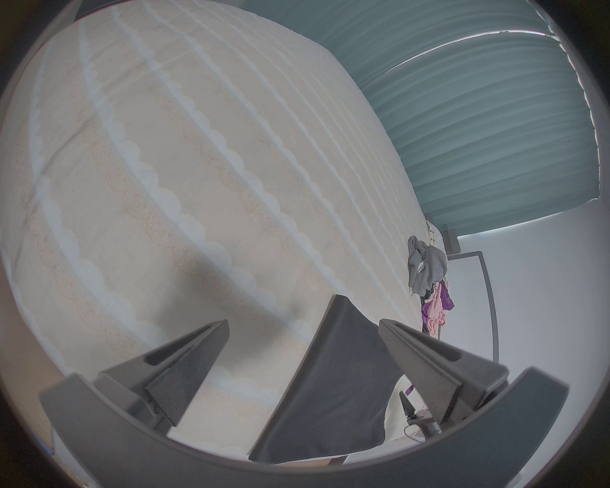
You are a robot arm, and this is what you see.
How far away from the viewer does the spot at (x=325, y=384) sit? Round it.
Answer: approximately 0.16 m
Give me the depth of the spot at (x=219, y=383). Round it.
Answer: approximately 0.10 m
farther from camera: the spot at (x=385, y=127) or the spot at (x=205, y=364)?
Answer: the spot at (x=385, y=127)
